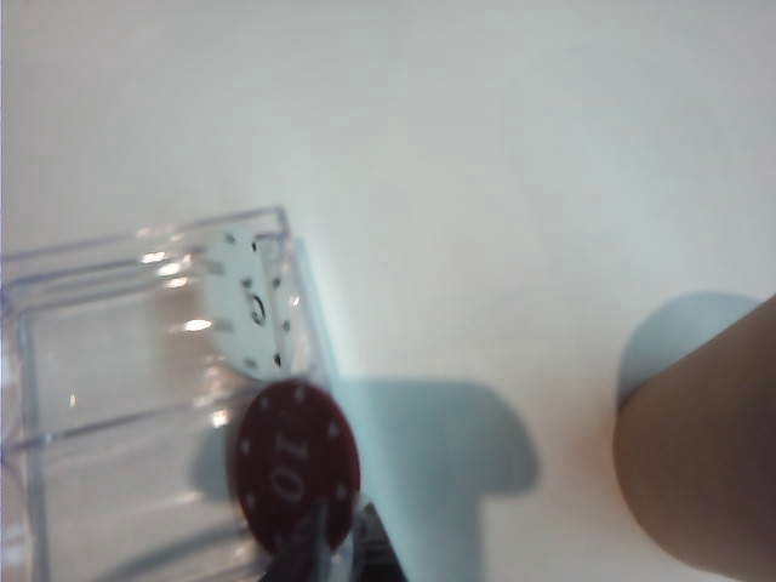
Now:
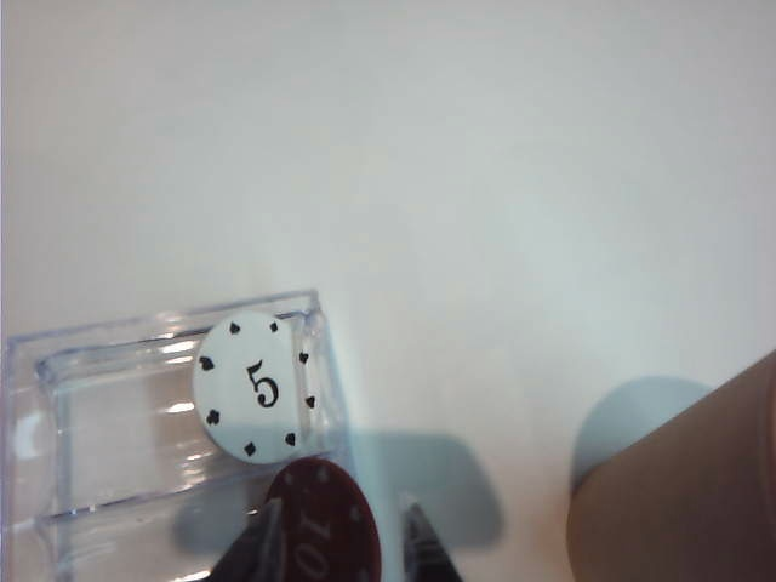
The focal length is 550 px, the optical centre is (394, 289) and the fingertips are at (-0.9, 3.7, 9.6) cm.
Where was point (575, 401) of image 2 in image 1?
[614, 324]
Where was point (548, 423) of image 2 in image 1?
[584, 347]
